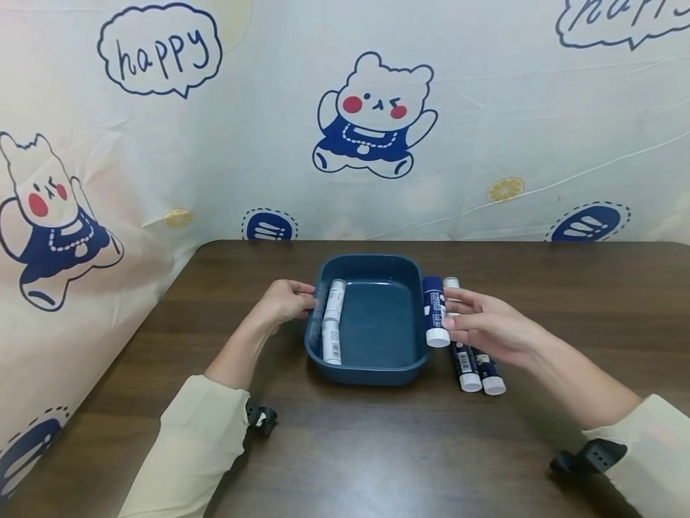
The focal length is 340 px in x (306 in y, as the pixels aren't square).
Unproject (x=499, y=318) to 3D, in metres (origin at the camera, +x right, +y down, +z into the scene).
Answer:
(0.163, 0.070, 0.361)

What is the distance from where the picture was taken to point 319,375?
466 mm

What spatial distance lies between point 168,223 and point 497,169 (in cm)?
60.3

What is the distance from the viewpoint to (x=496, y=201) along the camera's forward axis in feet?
2.093

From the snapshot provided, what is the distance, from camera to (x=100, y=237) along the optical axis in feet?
1.498

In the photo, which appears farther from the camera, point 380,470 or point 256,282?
point 256,282

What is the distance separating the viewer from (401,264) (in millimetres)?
571

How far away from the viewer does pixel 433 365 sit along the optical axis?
1.549ft

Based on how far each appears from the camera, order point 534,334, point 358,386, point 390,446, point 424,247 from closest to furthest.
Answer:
point 534,334
point 390,446
point 358,386
point 424,247

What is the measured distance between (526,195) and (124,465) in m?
0.730

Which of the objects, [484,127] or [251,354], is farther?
[484,127]

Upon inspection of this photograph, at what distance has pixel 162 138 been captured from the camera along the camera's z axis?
21.01 inches

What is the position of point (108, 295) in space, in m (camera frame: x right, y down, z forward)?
(-0.337, 0.058, 0.476)

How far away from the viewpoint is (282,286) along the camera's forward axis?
44.0 centimetres

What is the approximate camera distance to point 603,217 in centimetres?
65.5

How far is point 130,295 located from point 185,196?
218mm

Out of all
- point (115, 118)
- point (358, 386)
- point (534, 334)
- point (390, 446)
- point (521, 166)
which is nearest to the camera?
point (534, 334)

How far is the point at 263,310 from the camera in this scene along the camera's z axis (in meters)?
0.396

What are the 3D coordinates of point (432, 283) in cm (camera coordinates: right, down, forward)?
(11.1, 3.5, 42.9)

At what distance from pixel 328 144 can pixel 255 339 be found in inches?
14.89

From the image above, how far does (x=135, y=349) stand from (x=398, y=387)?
40.1 centimetres

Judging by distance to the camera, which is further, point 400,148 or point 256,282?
point 256,282

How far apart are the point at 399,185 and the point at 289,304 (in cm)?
34.4
